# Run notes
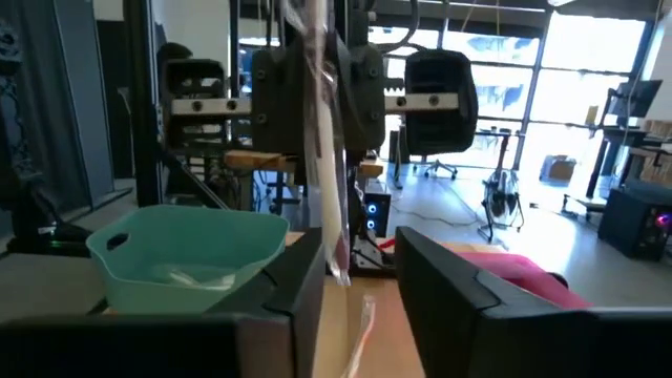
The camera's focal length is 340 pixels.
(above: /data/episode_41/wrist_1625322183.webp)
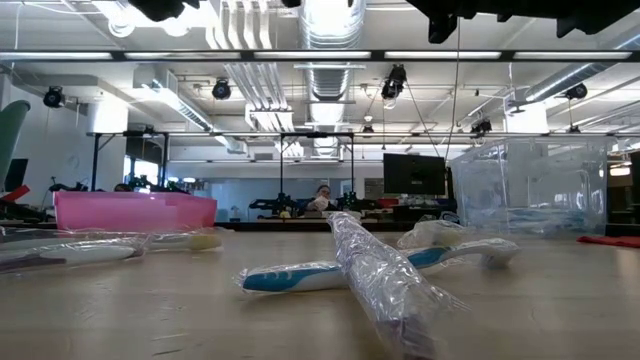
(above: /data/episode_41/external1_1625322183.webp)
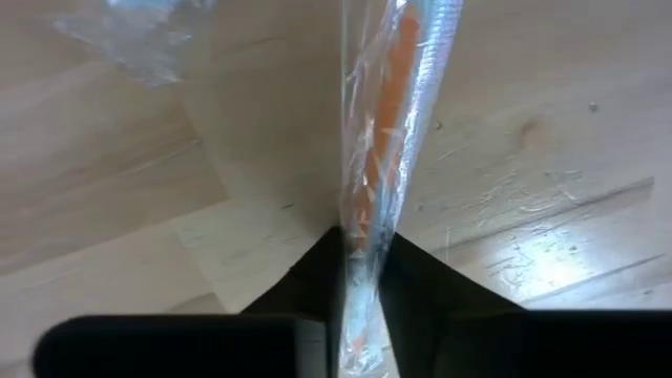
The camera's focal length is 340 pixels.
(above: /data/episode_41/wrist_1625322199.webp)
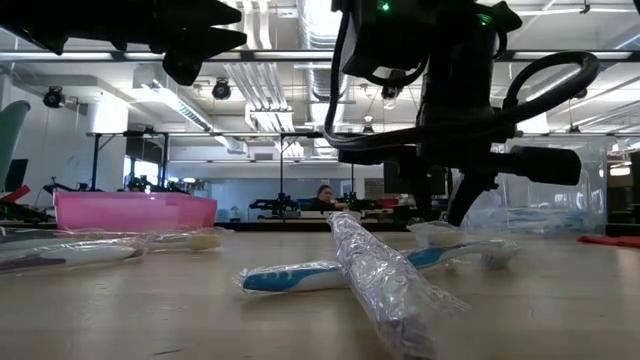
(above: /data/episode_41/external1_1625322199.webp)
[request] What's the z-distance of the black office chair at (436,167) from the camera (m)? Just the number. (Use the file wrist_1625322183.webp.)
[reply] 4.86
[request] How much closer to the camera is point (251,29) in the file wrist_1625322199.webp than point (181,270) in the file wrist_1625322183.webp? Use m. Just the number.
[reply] 0.54
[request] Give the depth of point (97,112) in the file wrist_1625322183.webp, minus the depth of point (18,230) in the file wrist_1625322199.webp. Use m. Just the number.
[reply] 2.98
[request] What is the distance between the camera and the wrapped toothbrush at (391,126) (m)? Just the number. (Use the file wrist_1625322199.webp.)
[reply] 0.08
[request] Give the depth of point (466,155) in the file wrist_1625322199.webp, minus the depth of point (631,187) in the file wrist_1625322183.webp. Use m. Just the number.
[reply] -2.84
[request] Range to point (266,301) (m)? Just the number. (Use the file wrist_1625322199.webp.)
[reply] 0.06
